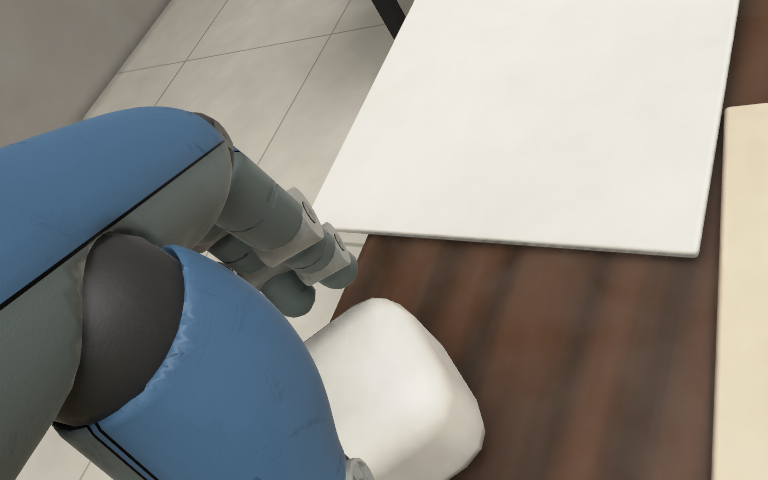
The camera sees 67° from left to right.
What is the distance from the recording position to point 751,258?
0.307 metres

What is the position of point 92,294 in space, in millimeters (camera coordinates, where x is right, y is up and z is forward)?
(-52, -10, 103)

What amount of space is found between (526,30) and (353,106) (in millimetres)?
784

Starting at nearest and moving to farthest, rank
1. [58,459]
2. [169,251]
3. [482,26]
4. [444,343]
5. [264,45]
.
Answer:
1. [169,251]
2. [444,343]
3. [482,26]
4. [58,459]
5. [264,45]

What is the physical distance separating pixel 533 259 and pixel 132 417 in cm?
30.6

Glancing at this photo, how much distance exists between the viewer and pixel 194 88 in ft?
5.500

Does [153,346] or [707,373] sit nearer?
[153,346]

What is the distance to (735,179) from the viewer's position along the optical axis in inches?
13.18

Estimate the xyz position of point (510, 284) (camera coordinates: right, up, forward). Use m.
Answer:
(0.082, -0.029, 0.374)

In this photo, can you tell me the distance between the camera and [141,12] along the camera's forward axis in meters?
2.111

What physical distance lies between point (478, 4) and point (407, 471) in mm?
436

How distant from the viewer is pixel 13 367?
0.083 meters

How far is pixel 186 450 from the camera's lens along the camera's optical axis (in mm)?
112

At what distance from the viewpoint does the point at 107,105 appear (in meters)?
1.924

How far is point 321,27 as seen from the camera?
151.3 cm

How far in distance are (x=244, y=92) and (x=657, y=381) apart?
139.5 centimetres

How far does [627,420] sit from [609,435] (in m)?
0.012

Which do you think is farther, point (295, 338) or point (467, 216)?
point (467, 216)

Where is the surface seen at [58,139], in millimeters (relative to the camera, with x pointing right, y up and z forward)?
(-69, 21, 123)

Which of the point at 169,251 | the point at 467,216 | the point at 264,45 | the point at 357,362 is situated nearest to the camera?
the point at 169,251

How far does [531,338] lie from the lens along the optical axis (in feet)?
1.139

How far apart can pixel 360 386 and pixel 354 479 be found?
5.12 inches

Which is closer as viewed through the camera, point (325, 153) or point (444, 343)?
point (444, 343)
